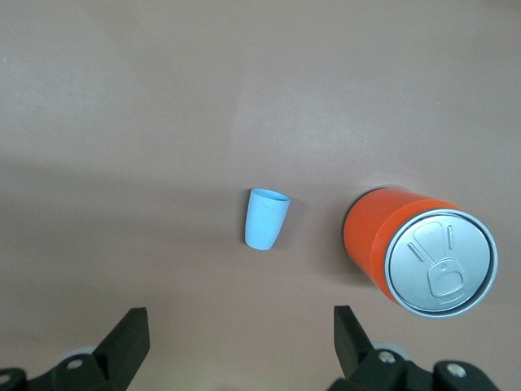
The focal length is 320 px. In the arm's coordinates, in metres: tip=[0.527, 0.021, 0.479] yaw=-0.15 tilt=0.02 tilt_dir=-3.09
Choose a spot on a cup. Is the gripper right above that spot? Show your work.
Cup: pixel (269, 205)
Going straight down, the gripper lands at: (259, 201)
Offset right in the image ~ 0.017 m
Offset up in the image ~ -0.007 m
Image right, in the arm's axes = (cos(yaw), sin(yaw)) = (cos(-0.15), sin(-0.15)) = (0.989, -0.149)
Image up, in the arm's axes = (-sin(yaw), cos(yaw)) = (0.149, 0.989)
Move = offset right * image right + offset up * image up = 0.017 * (0.989, -0.149) + (-0.007) * (0.149, 0.989) = (0.016, -0.009) m
Target = tip + move = (0.527, 0.021) + (0.016, -0.009) = (0.543, 0.012) m
Length of the move = sqrt(0.016**2 + (-0.009)**2) = 0.018 m
Lined up (within 0.02 m)? 0.018 < 0.02, so yes
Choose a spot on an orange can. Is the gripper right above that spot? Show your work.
Orange can: pixel (427, 252)
Going straight down, the gripper lands at: (259, 201)
Offset right in the image ~ 0.241 m
Offset up in the image ~ -0.058 m
Image right, in the arm's axes = (cos(yaw), sin(yaw)) = (cos(-0.15), sin(-0.15)) = (0.989, -0.149)
Image up, in the arm's axes = (-sin(yaw), cos(yaw)) = (0.149, 0.989)
Move = offset right * image right + offset up * image up = 0.241 * (0.989, -0.149) + (-0.058) * (0.149, 0.989) = (0.230, -0.093) m
Target = tip + move = (0.527, 0.021) + (0.230, -0.093) = (0.757, -0.072) m
Length of the move = sqrt(0.230**2 + (-0.093)**2) = 0.248 m
Lined up (within 0.02 m)? 0.248 >= 0.02, so no
